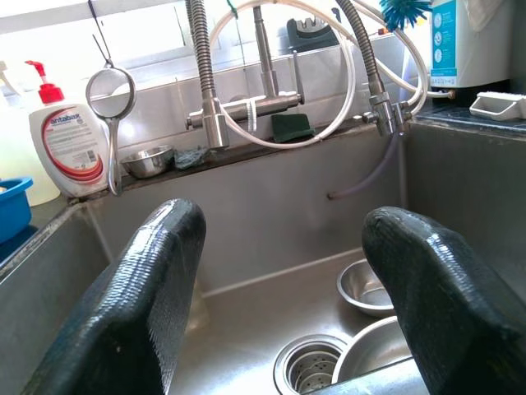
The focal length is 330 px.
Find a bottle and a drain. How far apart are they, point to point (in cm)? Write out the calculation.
Bottle: at (70, 139), depth ≈ 46.5 cm
Drain: at (306, 362), depth ≈ 42.8 cm
Difference in the image plane ≈ 44.4 cm
Depth difference = 46.5 - 42.8 = 3.7 cm
Total distance = √(difference in the image plane² + depth difference²) = √(44.4² + 3.7²) = 44.6 cm
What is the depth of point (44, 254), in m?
0.363
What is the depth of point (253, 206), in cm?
54.3
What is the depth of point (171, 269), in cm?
6.7
